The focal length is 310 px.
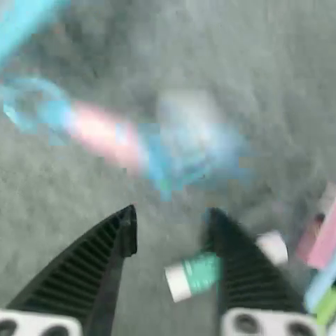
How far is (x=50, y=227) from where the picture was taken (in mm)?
201

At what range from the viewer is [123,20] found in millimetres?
193

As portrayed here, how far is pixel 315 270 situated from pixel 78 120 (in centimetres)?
20.0

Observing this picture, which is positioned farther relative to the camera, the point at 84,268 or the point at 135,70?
the point at 135,70

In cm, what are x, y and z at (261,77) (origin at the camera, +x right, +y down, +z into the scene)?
(6.2, -6.0, 21.1)

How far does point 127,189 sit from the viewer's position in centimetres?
20.5

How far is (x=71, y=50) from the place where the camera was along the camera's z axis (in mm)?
190

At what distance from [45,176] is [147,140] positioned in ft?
0.220

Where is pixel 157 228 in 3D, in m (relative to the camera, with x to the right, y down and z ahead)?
(-0.007, 0.041, 0.212)

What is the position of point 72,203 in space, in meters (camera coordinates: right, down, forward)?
(-0.061, 0.023, 0.201)

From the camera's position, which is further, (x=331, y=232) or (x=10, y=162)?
(x=331, y=232)

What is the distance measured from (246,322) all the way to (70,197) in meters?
0.151

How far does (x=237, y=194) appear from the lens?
0.217 metres

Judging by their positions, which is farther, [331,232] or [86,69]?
[331,232]

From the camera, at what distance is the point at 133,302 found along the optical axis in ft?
0.709

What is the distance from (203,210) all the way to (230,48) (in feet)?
0.356

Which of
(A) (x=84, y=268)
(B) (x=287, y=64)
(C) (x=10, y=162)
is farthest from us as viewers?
(B) (x=287, y=64)

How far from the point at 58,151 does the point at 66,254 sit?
0.113m

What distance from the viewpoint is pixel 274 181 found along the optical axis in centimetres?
22.0

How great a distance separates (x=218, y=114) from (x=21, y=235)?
148 mm

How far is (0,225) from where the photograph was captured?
0.196 meters

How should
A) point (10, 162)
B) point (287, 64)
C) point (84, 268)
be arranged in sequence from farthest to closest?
point (287, 64) → point (10, 162) → point (84, 268)

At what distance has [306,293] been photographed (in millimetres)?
235
